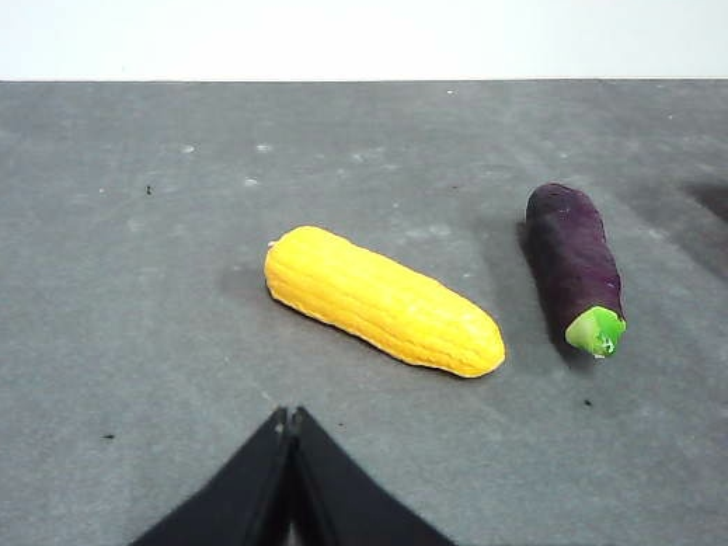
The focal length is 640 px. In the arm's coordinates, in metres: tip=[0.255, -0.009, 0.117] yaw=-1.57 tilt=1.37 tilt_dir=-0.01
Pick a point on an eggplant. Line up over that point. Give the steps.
Eggplant: pixel (570, 257)
Spot straight below the gripper: below the image
Offset right in the image ≈ 0.157 m
Offset up in the image ≈ 0.212 m
Image right, in the arm's axes = (cos(yaw), sin(yaw)) = (cos(-1.57), sin(-1.57)) = (0.001, -1.000)
Image up, in the arm's axes = (-sin(yaw), cos(yaw)) = (1.000, 0.001)
Move = offset right × image right + offset up × image up = 0.157 × (0.001, -1.000) + 0.212 × (1.000, 0.001) = (0.212, -0.157) m
Goal = tip + move = (0.255, -0.009) + (0.212, -0.157) = (0.467, -0.166) m
Length of the move = √(0.212² + (-0.157)²) = 0.264 m
Lined up before moving (within 0.02 m)? 0.264 ≥ 0.02, so no
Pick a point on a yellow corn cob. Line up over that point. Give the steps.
Yellow corn cob: pixel (340, 284)
Spot straight below the gripper: below the image
Offset right in the image ≈ 0.028 m
Offset up in the image ≈ 0.178 m
Image right, in the arm's axes = (cos(yaw), sin(yaw)) = (cos(-1.57), sin(-1.57)) = (0.001, -1.000)
Image up, in the arm's axes = (-sin(yaw), cos(yaw)) = (1.000, 0.001)
Move = offset right × image right + offset up × image up = 0.028 × (0.001, -1.000) + 0.178 × (1.000, 0.001) = (0.178, -0.028) m
Goal = tip + move = (0.255, -0.009) + (0.178, -0.028) = (0.433, -0.037) m
Length of the move = √(0.178² + (-0.028)²) = 0.180 m
Lined up before moving (within 0.02 m)? 0.180 ≥ 0.02, so no
